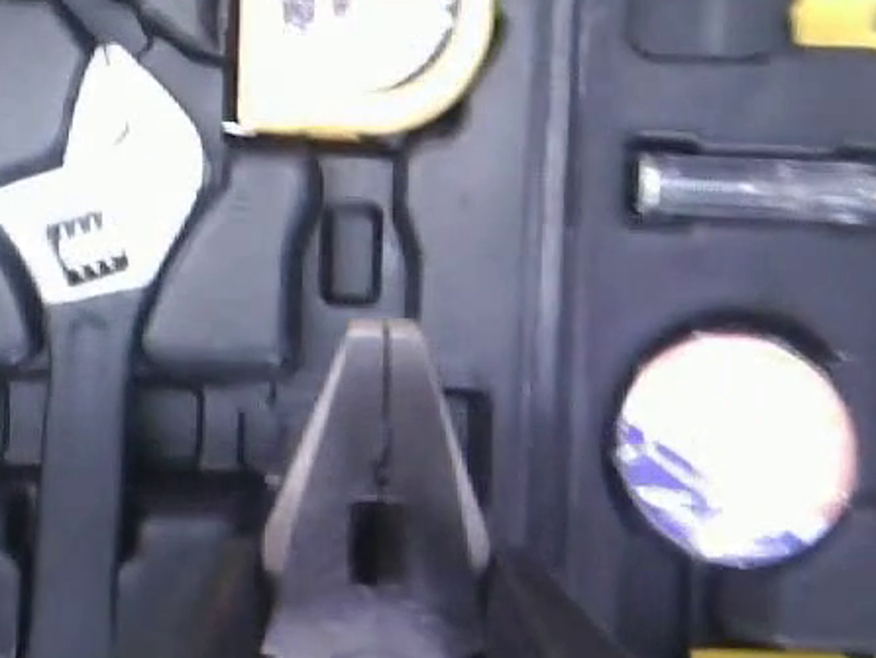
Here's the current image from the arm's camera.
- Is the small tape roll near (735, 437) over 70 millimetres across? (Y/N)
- N.
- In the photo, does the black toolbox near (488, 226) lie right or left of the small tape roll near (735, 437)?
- Left.
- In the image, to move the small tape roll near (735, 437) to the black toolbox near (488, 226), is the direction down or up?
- Up.
